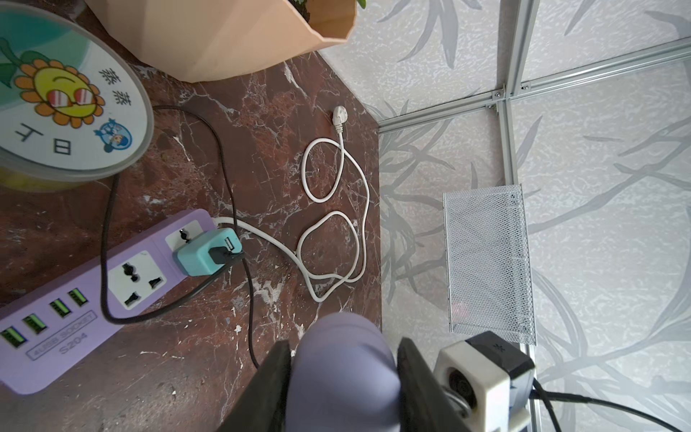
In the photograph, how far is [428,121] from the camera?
0.82m

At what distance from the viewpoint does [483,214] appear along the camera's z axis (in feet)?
2.16

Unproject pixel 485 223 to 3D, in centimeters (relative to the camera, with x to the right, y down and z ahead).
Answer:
(38.6, 2.3, 65.9)

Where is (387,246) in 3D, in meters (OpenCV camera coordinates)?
(0.150, 0.101, 0.843)

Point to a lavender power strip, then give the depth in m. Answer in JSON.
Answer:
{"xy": [75, 317], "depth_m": 0.170}

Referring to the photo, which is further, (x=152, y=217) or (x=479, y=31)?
(x=479, y=31)

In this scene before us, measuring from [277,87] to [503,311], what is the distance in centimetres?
71.4

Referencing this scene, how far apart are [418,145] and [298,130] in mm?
514

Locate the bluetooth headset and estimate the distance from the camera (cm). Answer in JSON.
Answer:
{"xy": [343, 373], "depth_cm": 7.2}

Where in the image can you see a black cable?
(106, 225)

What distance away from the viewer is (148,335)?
0.757ft

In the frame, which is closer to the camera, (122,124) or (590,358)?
(122,124)

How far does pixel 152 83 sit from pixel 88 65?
0.12 m

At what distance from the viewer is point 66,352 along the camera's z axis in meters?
0.17

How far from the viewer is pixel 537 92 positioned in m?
0.66

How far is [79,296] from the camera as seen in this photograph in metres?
0.17

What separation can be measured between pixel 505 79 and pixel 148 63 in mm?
777

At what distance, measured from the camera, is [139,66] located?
237 millimetres

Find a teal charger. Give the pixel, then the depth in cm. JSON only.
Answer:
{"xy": [203, 255], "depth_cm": 20.5}

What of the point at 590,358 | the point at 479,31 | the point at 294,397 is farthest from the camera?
the point at 590,358

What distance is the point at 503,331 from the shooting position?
2.025 ft
